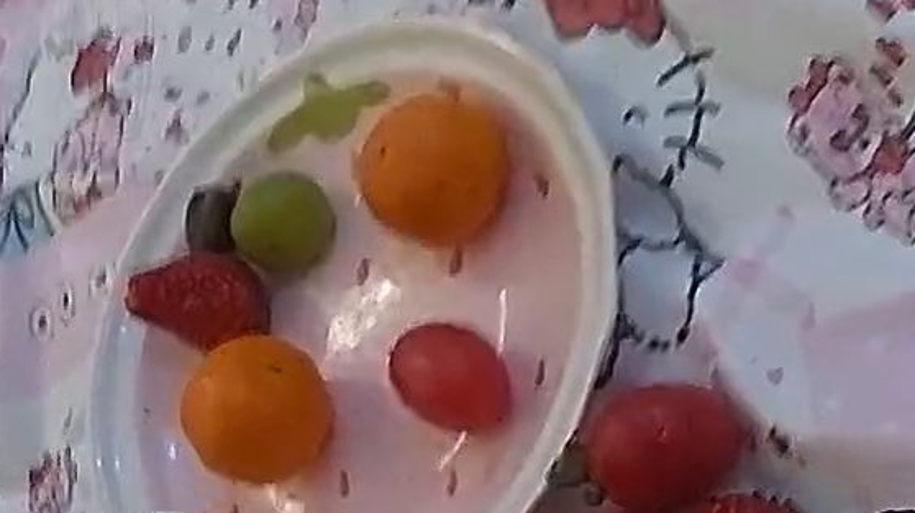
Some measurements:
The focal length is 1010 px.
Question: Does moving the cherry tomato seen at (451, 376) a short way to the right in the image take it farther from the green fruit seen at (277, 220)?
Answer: Yes

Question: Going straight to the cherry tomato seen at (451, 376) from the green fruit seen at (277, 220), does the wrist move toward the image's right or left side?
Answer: Right

